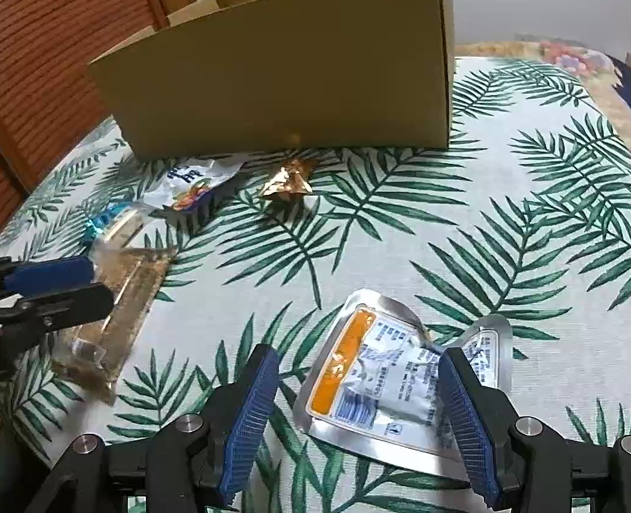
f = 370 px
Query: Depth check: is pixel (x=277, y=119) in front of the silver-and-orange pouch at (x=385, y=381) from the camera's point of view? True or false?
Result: False.
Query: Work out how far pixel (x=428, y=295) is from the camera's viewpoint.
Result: 17.0 cm.
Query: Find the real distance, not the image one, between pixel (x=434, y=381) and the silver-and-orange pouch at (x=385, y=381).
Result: 1.9 cm.
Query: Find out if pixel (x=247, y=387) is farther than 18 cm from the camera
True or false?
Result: False.
